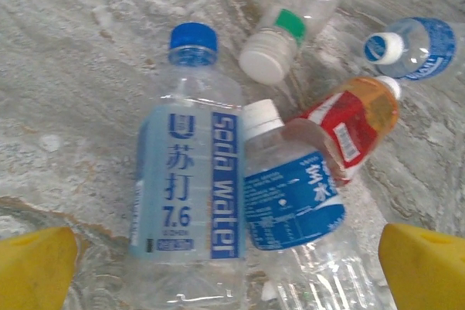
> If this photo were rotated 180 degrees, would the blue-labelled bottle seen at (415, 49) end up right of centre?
no
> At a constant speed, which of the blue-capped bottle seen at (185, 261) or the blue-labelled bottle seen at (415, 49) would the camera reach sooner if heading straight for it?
the blue-capped bottle
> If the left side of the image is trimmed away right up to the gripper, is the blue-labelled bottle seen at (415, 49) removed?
no
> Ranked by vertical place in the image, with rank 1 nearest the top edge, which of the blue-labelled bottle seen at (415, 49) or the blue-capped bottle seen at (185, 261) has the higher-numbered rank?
the blue-capped bottle
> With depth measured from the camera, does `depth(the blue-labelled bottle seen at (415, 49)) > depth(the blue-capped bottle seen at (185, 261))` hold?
yes
